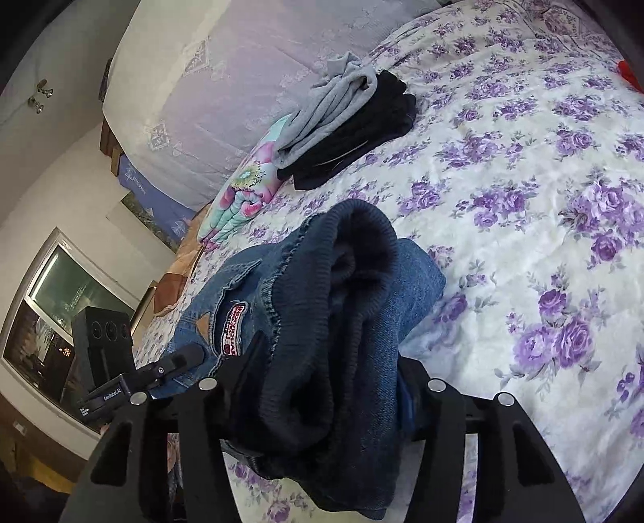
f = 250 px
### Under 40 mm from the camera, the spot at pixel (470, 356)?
No.

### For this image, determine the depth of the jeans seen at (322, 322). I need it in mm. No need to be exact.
76 mm.

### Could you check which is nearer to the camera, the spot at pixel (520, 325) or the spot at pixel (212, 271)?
The spot at pixel (520, 325).

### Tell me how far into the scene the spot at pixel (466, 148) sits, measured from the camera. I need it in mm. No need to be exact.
192 mm.

